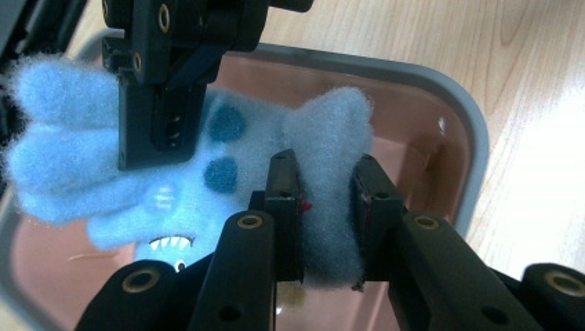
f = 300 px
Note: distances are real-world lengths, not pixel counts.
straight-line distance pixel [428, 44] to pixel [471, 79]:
4.0 centimeters
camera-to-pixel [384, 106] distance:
16.3 centimeters
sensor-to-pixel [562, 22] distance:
18.9 centimeters
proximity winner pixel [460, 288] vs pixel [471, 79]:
pixel [460, 288]
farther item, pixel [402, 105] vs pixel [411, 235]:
pixel [402, 105]
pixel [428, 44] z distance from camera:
21.6 centimeters
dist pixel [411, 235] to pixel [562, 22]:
21.7 centimeters
